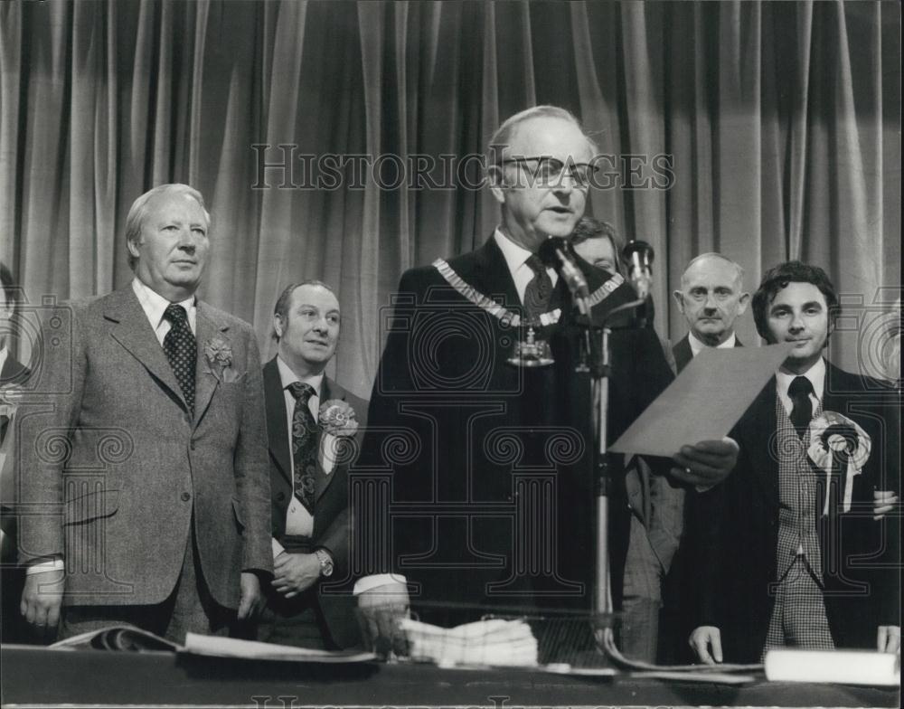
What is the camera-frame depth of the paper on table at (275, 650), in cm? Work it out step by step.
Edges: (184, 640), (374, 660)
True span parallel to the image plane ≈ 36.5 cm
Span in pixels = sqrt((374 - 184)^2 + (660 - 640)^2) = 191 px
Focal length ≈ 1210 px
Depth = focal length * true span / span in pixels = 1210 * 36.5 / 191 = 231.2 cm
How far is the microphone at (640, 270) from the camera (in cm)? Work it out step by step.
Edges: (640, 239), (640, 299)
True span parallel to the image plane ≈ 15.7 cm
Span in pixels = 299 - 239 = 60 px
Depth = focal length * true span / span in pixels = 1210 * 15.7 / 60 = 316.6 cm
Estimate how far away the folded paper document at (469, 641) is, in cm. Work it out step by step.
Edges: (408, 642), (537, 642)
True span parallel to the image plane ≈ 25.7 cm
Span in pixels = 537 - 408 = 129 px
Depth = focal length * true span / span in pixels = 1210 * 25.7 / 129 = 241.1 cm
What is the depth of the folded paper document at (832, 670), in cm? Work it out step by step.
Edges: (763, 667), (899, 669)
True span parallel to the image plane ≈ 34.7 cm
Span in pixels = sqrt((899 - 763)^2 + (669 - 667)^2) = 136 px
Depth = focal length * true span / span in pixels = 1210 * 34.7 / 136 = 308.7 cm
